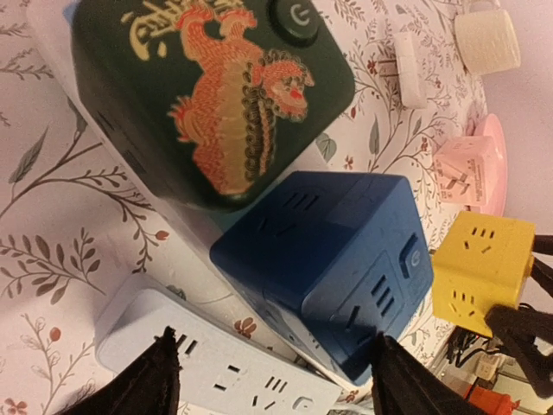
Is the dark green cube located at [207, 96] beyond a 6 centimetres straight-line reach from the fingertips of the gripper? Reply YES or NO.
YES
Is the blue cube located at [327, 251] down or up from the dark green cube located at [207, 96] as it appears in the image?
down
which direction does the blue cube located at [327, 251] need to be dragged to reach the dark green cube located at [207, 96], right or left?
left
